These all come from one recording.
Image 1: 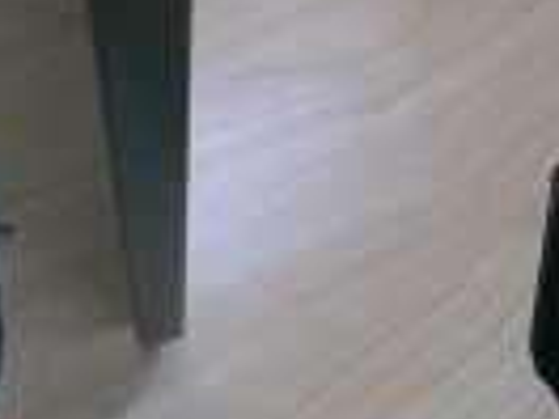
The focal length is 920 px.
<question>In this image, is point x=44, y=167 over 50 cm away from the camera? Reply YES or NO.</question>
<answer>NO</answer>
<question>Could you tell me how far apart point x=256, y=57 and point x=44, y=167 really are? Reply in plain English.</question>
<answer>The straight-line distance between point x=256, y=57 and point x=44, y=167 is 8.7 cm.</answer>
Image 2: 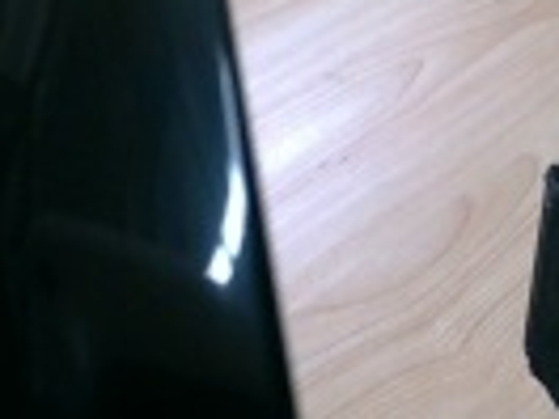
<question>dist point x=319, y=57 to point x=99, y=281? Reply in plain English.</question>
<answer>Point x=319, y=57 and point x=99, y=281 sit about 34.1 cm from each other.</answer>
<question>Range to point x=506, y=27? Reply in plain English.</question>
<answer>Point x=506, y=27 is at a depth of 44.3 cm.</answer>
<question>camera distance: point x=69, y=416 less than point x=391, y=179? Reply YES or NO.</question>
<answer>YES</answer>
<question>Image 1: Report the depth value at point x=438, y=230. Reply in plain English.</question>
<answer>The z-distance from the camera to point x=438, y=230 is 31.4 cm.</answer>
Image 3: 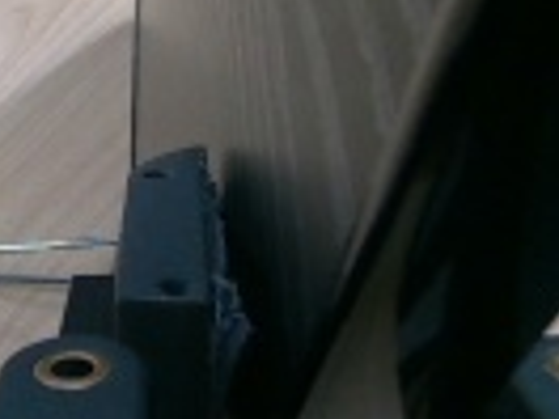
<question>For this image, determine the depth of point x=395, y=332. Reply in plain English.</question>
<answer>Along the camera's viewing axis, point x=395, y=332 is 6.7 cm out.</answer>
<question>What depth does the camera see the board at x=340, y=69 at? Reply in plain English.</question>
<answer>In camera coordinates, the board at x=340, y=69 has a depth of 7.0 cm.</answer>
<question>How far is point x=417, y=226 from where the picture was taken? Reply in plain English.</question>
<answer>Point x=417, y=226 has a depth from the camera of 6.0 cm.</answer>
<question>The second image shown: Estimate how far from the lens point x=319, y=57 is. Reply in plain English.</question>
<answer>Point x=319, y=57 has a depth from the camera of 40.1 cm.</answer>
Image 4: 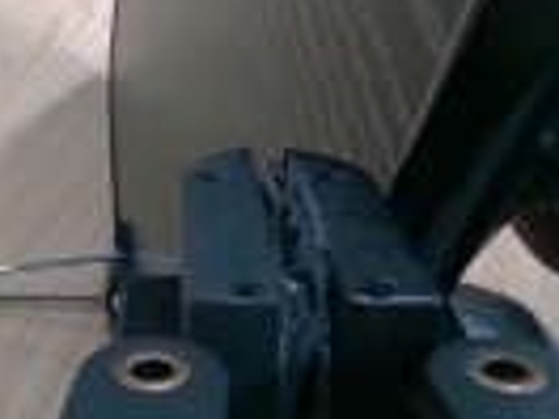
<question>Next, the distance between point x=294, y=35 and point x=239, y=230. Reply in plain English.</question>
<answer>A string stretched from point x=294, y=35 to point x=239, y=230 would measure 7.1 cm.</answer>
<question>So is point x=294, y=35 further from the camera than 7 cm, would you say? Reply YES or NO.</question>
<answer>YES</answer>
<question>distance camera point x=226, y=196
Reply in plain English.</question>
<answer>Along the camera's viewing axis, point x=226, y=196 is 10.3 cm out.</answer>
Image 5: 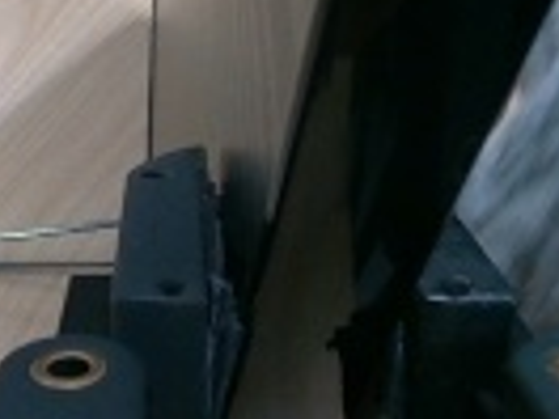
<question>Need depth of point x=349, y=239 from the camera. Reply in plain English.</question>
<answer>The distance between the lens and point x=349, y=239 is 7.9 cm.</answer>
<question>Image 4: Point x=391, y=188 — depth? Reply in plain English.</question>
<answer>Point x=391, y=188 sits 9.9 cm from the camera.</answer>
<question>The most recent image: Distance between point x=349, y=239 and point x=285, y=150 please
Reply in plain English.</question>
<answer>Measured point to point, point x=349, y=239 and point x=285, y=150 are 1.0 cm apart.</answer>
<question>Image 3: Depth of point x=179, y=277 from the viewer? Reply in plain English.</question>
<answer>In camera coordinates, point x=179, y=277 has a depth of 8.7 cm.</answer>
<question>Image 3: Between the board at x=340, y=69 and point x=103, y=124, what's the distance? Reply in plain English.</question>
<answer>The 3D distance between the board at x=340, y=69 and point x=103, y=124 comes to 30.2 cm.</answer>
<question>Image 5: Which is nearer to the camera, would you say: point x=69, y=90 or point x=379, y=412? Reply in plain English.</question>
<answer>Of point x=379, y=412 and point x=69, y=90, the one nearer the lens is point x=379, y=412.</answer>
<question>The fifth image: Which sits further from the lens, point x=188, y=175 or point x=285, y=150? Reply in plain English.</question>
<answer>Comparing point x=188, y=175 and point x=285, y=150, the more distant object is point x=188, y=175.</answer>
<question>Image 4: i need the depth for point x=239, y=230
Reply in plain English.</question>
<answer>The z-distance from the camera to point x=239, y=230 is 9.4 cm.</answer>
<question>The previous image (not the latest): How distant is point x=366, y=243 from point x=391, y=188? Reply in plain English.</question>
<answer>Taking depth into account, point x=391, y=188 and point x=366, y=243 are 1.2 cm apart.</answer>
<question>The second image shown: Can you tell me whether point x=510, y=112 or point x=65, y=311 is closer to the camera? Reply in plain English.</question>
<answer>Looking at point x=510, y=112 and point x=65, y=311, what sits nearer the lens is point x=65, y=311.</answer>
